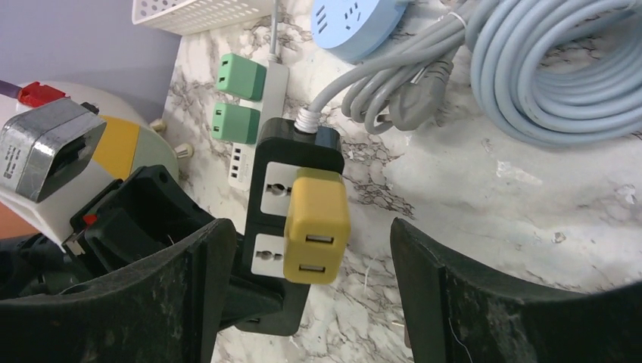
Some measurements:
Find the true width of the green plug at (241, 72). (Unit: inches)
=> Somewhere near 2.0 in.
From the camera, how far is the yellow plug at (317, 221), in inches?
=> Somewhere near 5.6 in.
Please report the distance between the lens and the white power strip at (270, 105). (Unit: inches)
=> I'd estimate 15.4 in.
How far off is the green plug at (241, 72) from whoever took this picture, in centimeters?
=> 35.9 cm from the camera.
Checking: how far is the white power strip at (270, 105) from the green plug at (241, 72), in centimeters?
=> It's about 5.1 cm.
